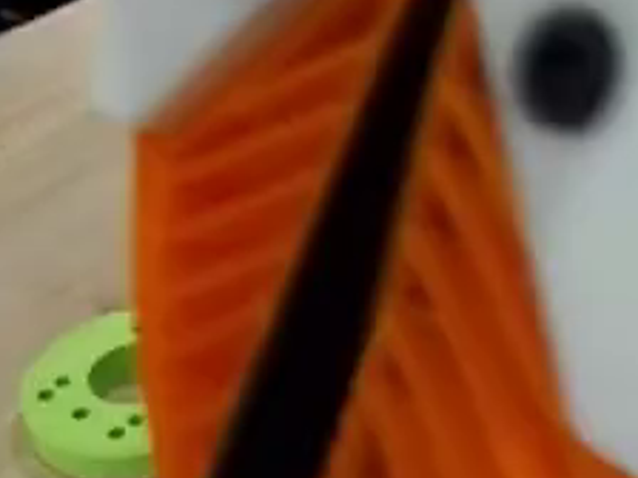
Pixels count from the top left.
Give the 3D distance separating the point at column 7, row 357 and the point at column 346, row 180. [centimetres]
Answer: Around 36.6 cm.
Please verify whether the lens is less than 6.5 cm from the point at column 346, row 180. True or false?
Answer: False.
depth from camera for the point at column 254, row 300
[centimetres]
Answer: Around 14.7 cm.
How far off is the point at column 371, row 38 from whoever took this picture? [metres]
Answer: Around 0.132 m.
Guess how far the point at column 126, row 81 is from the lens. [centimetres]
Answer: Around 15.5 cm.
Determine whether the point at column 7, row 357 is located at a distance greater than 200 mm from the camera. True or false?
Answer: True.
